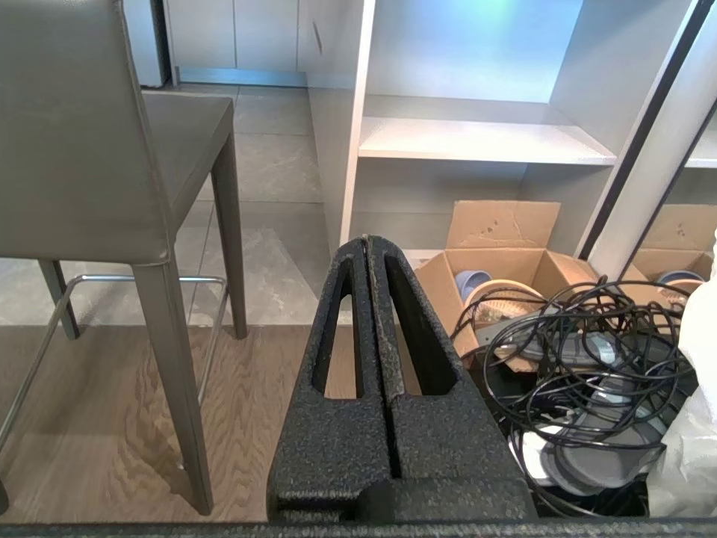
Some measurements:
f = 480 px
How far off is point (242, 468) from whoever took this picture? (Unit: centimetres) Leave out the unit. 88.3
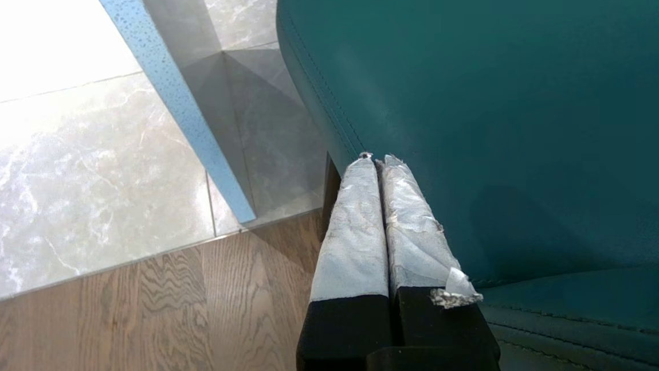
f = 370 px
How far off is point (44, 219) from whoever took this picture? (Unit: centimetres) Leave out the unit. 90.5
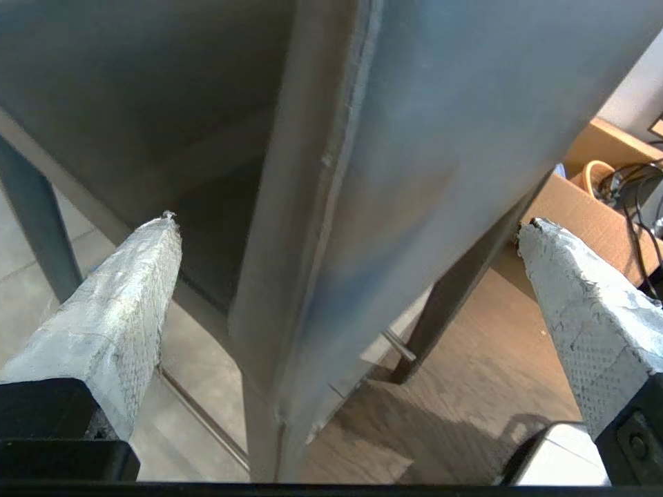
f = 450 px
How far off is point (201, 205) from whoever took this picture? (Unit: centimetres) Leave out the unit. 28.1
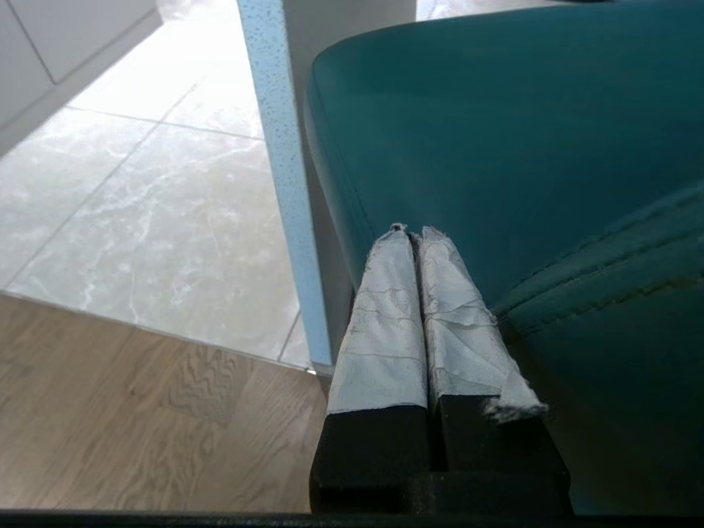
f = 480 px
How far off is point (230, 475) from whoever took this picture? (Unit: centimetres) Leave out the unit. 75.9
